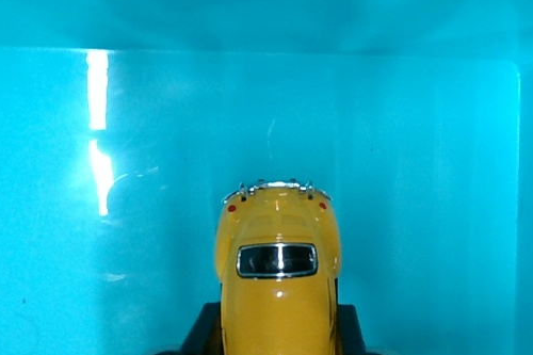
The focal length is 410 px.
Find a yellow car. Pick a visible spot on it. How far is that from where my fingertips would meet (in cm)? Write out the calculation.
Where the fingertips would meet: pixel (279, 327), depth ~ 16.4 cm
Yellow car: pixel (278, 257), depth ~ 14.0 cm
Ahead = object depth - fingertip depth = 14.0 - 16.4 = -2.4 cm
Right of the fingertips ~ 0.1 cm
Down from the fingertips ~ -3.3 cm
Total distance = sqrt(ahead**2 + right**2 + down**2) = sqrt((-2.4)**2 + 0.1**2 + (-3.3)**2) = 4.1 cm
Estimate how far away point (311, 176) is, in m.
0.20
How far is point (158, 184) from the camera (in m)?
0.18
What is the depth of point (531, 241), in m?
0.23
